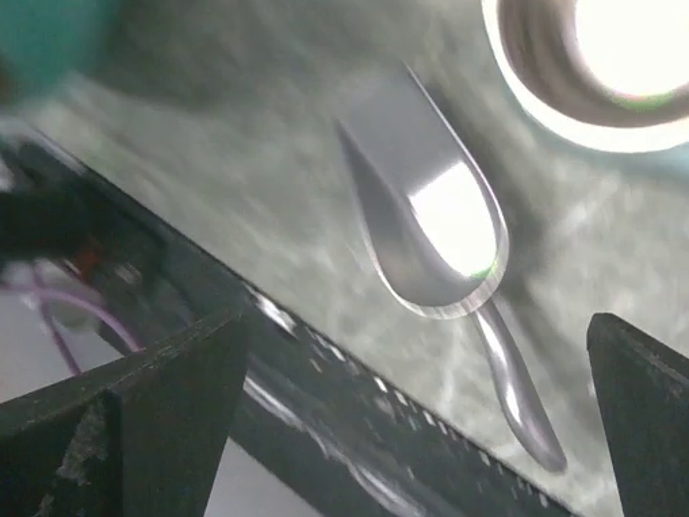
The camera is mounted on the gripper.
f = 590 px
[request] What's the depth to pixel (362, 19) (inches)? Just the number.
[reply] 14
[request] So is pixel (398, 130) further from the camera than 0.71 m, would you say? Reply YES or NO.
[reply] NO.
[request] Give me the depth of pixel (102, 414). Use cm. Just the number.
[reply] 9
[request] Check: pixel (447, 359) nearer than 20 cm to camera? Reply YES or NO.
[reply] NO.
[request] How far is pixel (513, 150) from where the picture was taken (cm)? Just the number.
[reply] 31
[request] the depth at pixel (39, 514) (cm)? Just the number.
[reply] 8
